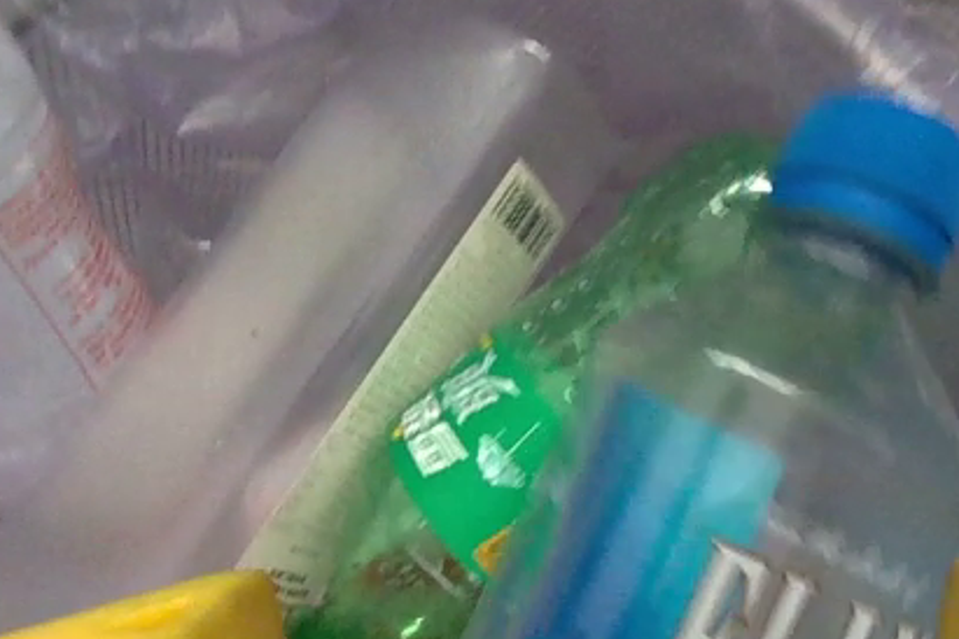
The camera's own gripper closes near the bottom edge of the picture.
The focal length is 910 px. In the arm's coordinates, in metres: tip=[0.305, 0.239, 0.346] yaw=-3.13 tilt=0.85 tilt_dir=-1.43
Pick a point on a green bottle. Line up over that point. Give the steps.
Green bottle: pixel (430, 514)
Going straight down, the gripper lands at: (638, 615)
Offset right in the image ≈ -0.045 m
Offset up in the image ≈ 0.020 m
Image right, in the arm's axes = (cos(yaw), sin(yaw)) = (cos(-3.13), sin(-3.13)) = (-1.000, -0.012)
Image up, in the arm's axes = (-sin(yaw), cos(yaw)) = (0.012, -1.000)
Move = offset right · image right + offset up · image up = -0.045 · (-1.000, -0.012) + 0.020 · (0.012, -1.000) = (0.045, -0.019) m
Goal = tip + move = (0.305, 0.239) + (0.045, -0.019) = (0.350, 0.220) m
Length of the move = √(0.045² + (-0.019)²) = 0.049 m
Lined up already (within 0.02 m)? 0.049 ≥ 0.02, so no
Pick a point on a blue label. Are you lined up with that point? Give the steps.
Blue label: pixel (670, 486)
Going straight down, the gripper lands at: (638, 615)
Offset right in the image ≈ 0.005 m
Offset up in the image ≈ 0.015 m
Image right, in the arm's axes = (cos(yaw), sin(yaw)) = (cos(-3.13), sin(-3.13)) = (-1.000, -0.012)
Image up, in the arm's axes = (-sin(yaw), cos(yaw)) = (0.012, -1.000)
Move = offset right · image right + offset up · image up = 0.005 · (-1.000, -0.012) + 0.015 · (0.012, -1.000) = (-0.005, -0.015) m
Goal = tip + move = (0.305, 0.239) + (-0.005, -0.015) = (0.300, 0.224) m
Length of the move = √((-0.005)² + (-0.015)²) = 0.016 m
Lined up (within 0.02 m)? 0.016 < 0.02, so yes
